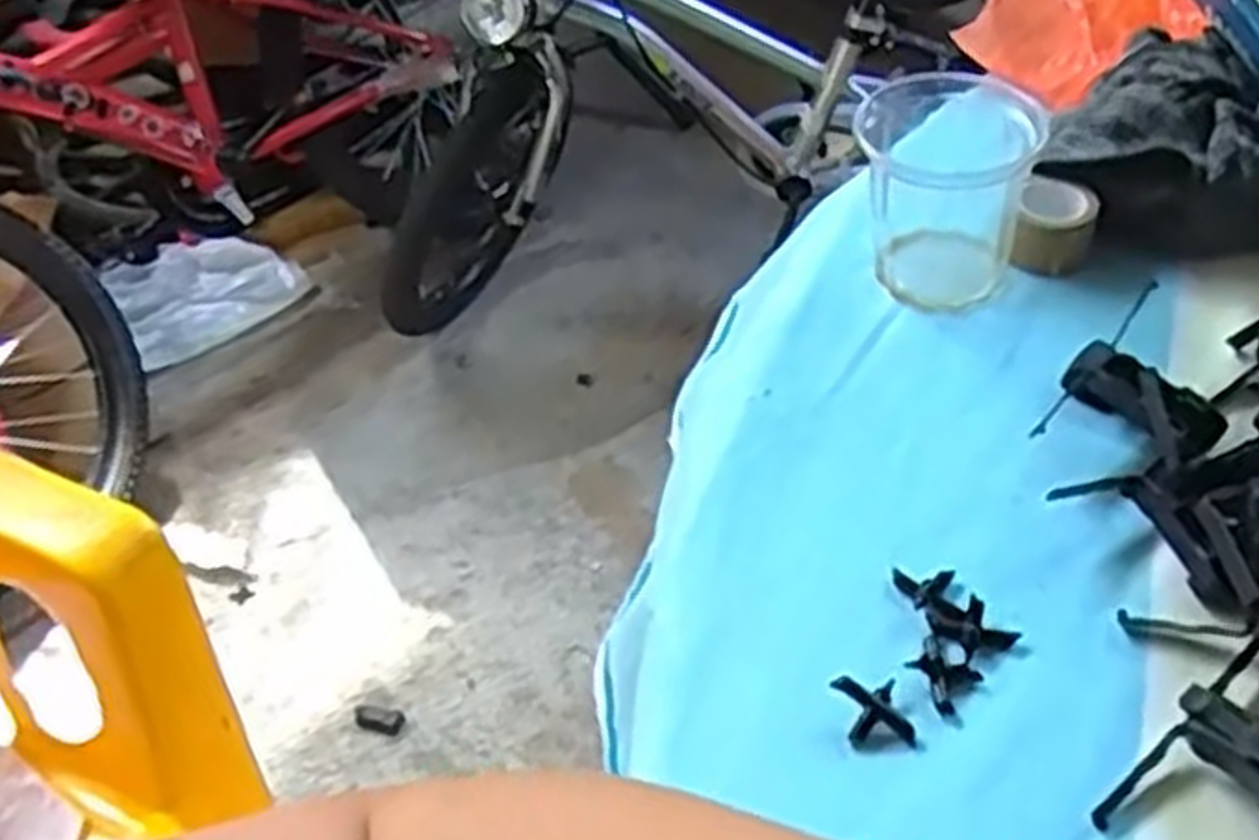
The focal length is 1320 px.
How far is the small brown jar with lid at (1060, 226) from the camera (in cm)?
53.6
